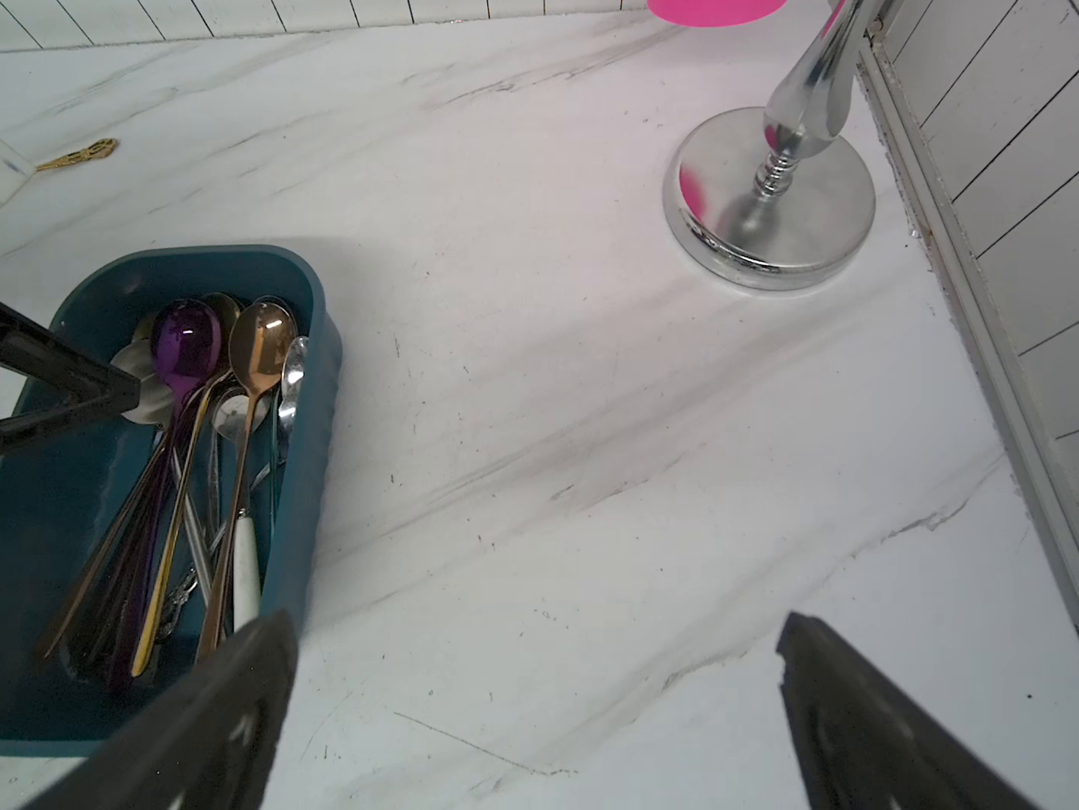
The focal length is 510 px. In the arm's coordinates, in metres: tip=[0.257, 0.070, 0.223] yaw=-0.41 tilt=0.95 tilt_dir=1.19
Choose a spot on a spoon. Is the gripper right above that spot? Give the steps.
Spoon: pixel (263, 331)
Spot straight below the gripper: (549, 644)
Gap right in the picture ≈ -0.186 m
Gap up in the picture ≈ 0.168 m
Picture right, in the arm's axes = (cos(yaw), sin(yaw)) = (cos(-0.41), sin(-0.41)) = (0.917, -0.399)
Picture up, in the arm's axes = (-sin(yaw), cos(yaw)) = (0.399, 0.917)
Move = gap right * picture right + gap up * picture up = -0.186 * (0.917, -0.399) + 0.168 * (0.399, 0.917) = (-0.104, 0.228) m
Goal = tip + move = (0.257, 0.070) + (-0.104, 0.228) = (0.153, 0.298) m
Length of the move = sqrt((-0.104)^2 + 0.228^2) = 0.251 m
Lined up (within 0.02 m)? 0.251 >= 0.02, so no
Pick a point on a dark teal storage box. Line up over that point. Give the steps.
Dark teal storage box: pixel (4, 703)
Spot straight below the gripper: (549, 644)
Gap right in the picture ≈ -0.265 m
Gap up in the picture ≈ -0.027 m
Picture right, in the arm's axes = (cos(yaw), sin(yaw)) = (cos(-0.41), sin(-0.41)) = (0.917, -0.399)
Picture up, in the arm's axes = (-sin(yaw), cos(yaw)) = (0.399, 0.917)
Move = gap right * picture right + gap up * picture up = -0.265 * (0.917, -0.399) + (-0.027) * (0.399, 0.917) = (-0.254, 0.081) m
Goal = tip + move = (0.257, 0.070) + (-0.254, 0.081) = (0.003, 0.151) m
Length of the move = sqrt((-0.254)^2 + 0.081^2) = 0.267 m
Lined up already (within 0.02 m)? 0.267 >= 0.02, so no
